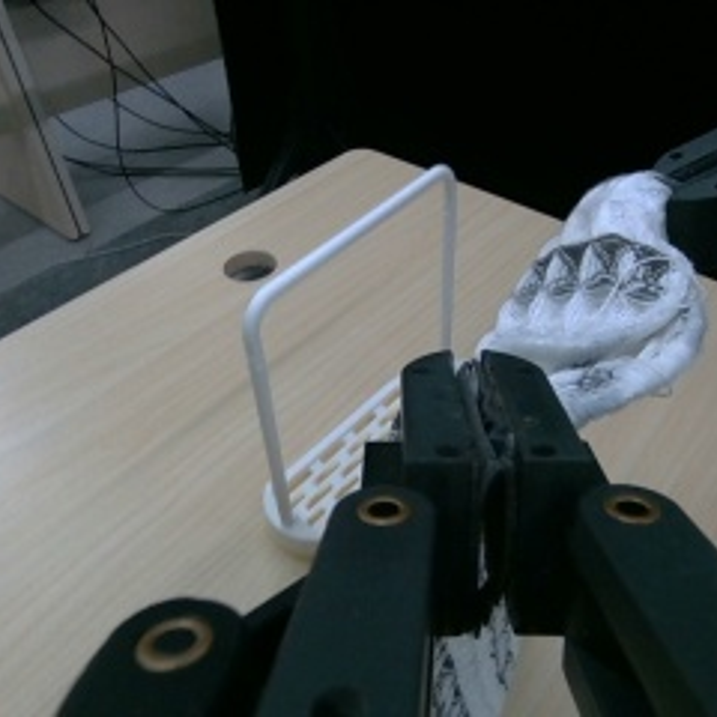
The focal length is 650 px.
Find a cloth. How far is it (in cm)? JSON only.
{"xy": [601, 315], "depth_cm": 14.4}
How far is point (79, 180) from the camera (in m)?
1.977
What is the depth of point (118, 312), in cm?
55.7
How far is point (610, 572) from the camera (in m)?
0.062
